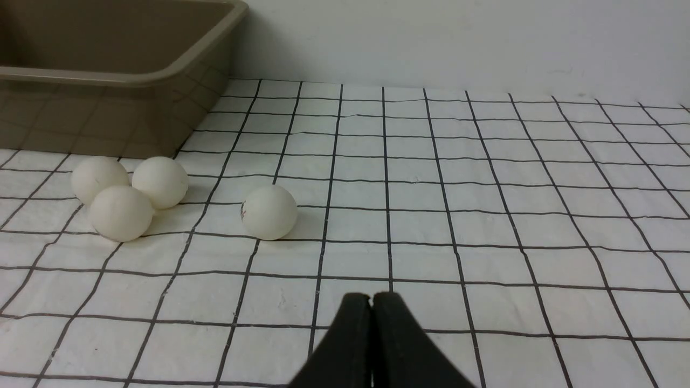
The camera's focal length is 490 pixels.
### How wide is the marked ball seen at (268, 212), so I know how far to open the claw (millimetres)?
40 mm

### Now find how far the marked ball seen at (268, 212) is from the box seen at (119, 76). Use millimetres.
157 mm

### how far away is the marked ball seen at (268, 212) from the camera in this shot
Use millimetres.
339 mm

